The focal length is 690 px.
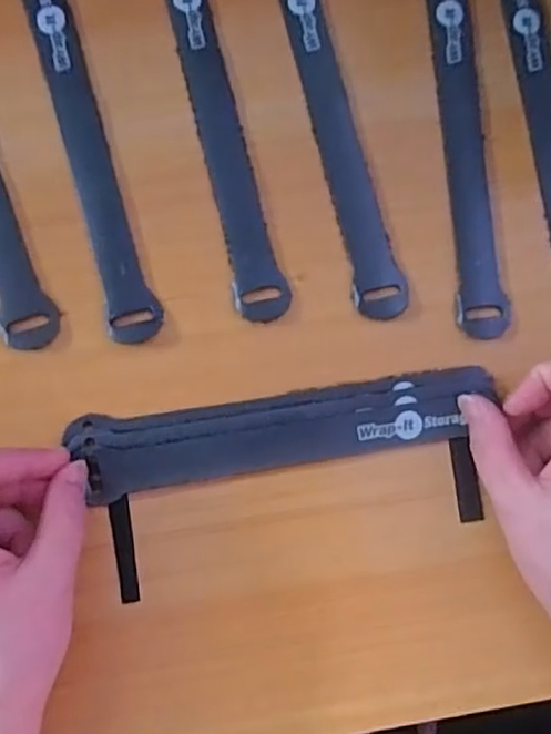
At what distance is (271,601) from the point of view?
0.320 meters

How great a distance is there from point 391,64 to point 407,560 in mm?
244

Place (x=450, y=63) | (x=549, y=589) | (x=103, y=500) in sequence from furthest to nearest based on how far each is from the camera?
(x=450, y=63) → (x=103, y=500) → (x=549, y=589)

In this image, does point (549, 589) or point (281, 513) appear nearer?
point (549, 589)

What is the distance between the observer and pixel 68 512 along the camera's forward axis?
0.954 ft

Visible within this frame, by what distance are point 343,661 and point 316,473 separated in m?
0.089

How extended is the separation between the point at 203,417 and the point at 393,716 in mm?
166

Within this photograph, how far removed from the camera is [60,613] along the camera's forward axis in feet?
0.898

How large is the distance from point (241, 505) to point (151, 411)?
6.1cm

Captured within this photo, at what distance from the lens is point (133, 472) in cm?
31.8

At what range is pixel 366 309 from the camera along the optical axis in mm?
336

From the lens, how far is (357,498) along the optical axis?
32.6 cm

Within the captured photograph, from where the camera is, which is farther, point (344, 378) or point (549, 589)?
point (344, 378)

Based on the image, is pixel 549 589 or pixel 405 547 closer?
pixel 549 589

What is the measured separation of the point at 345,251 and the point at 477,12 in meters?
0.143

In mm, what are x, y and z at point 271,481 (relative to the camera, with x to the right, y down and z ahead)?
(-2, 55, 324)

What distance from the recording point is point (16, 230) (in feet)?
1.106

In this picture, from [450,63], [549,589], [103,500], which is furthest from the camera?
[450,63]

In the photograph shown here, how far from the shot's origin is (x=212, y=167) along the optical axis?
344 mm

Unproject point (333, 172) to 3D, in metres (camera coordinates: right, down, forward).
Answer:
(0.028, -0.094, 0.347)

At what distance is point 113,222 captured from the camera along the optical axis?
338 mm

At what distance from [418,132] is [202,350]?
0.499 ft

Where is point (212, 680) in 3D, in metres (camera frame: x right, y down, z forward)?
(-0.029, 0.145, 0.309)
